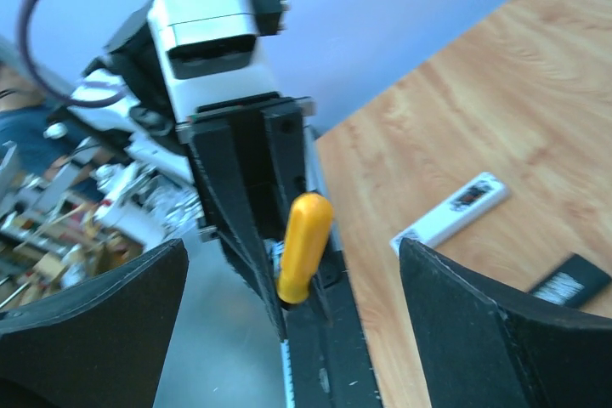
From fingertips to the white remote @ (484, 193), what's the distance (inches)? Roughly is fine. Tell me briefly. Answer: Approximately 15 inches.
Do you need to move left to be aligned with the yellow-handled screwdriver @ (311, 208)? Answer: no
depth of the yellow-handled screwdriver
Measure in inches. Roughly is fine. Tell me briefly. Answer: Approximately 6 inches.
